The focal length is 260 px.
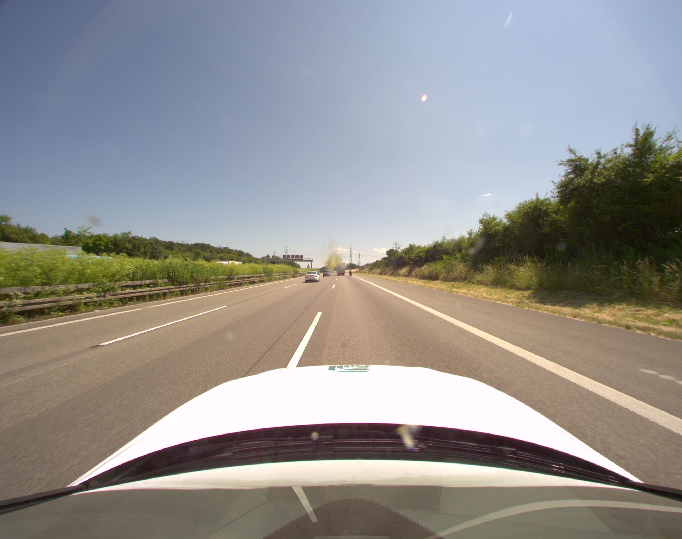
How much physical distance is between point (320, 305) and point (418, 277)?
80.4 ft

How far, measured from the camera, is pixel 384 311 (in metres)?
9.11

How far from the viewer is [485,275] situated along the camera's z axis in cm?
1875

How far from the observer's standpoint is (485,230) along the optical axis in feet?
75.3

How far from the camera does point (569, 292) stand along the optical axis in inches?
448

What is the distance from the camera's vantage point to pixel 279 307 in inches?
424

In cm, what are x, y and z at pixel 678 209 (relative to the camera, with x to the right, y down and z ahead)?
(1297, -225, 994)

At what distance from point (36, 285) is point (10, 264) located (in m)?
1.01

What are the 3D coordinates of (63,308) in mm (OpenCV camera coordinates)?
(-10329, 1470, 9329)

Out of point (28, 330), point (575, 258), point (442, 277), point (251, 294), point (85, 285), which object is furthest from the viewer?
point (442, 277)

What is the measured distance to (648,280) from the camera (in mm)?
8752

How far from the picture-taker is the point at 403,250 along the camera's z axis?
2011 inches

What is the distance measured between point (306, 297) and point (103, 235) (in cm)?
4348

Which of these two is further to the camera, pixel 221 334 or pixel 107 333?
pixel 107 333

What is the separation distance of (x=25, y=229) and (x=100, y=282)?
33.5m

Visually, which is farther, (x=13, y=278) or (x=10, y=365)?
(x=13, y=278)

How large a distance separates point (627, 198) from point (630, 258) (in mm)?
2582

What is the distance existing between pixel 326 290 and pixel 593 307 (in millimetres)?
14314

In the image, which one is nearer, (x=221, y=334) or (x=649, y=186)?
(x=221, y=334)

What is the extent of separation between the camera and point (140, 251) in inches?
1803

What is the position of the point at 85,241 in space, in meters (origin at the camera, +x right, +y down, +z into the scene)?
(-36.79, -3.70, 36.12)

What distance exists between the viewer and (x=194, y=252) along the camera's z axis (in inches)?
2566

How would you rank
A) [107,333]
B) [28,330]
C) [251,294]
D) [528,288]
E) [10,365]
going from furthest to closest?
[251,294], [528,288], [28,330], [107,333], [10,365]
